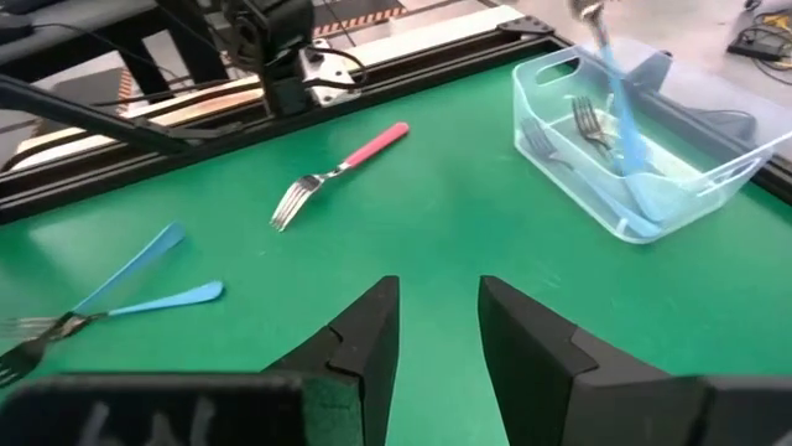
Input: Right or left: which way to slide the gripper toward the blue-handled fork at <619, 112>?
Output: right
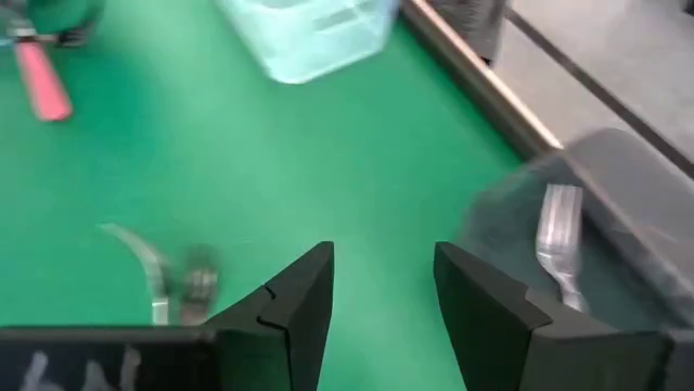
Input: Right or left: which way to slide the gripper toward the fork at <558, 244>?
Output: right
